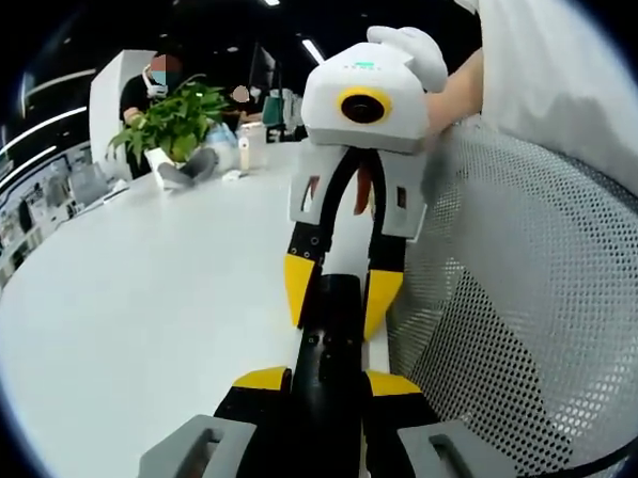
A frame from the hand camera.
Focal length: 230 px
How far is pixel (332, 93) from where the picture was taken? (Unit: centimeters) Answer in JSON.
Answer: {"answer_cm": 9.7}
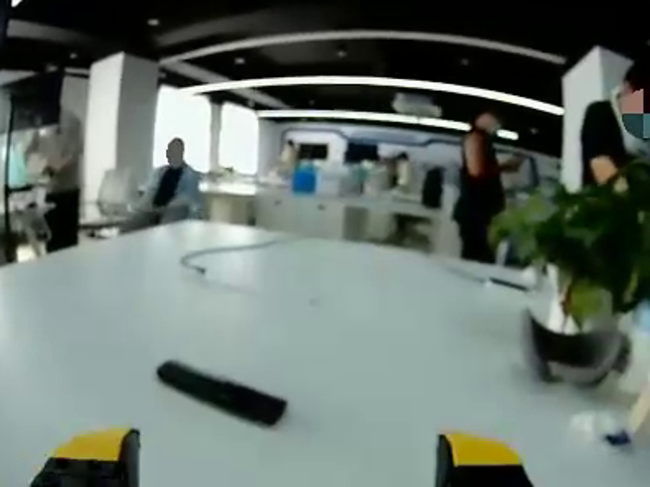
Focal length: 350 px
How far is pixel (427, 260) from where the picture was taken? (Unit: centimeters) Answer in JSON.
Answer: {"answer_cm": 104.1}
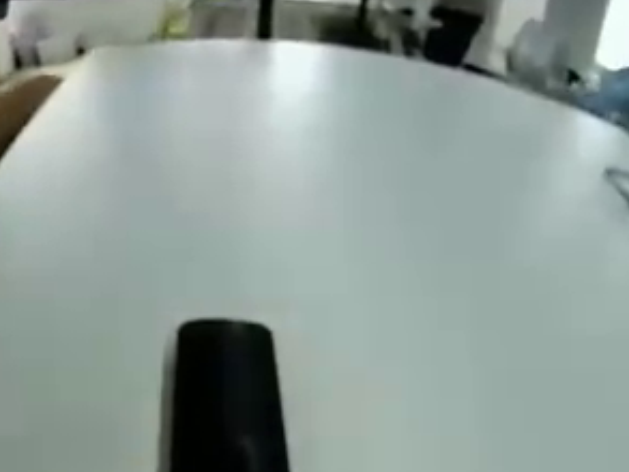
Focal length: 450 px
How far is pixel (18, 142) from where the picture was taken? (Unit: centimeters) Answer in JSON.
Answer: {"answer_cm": 32.0}
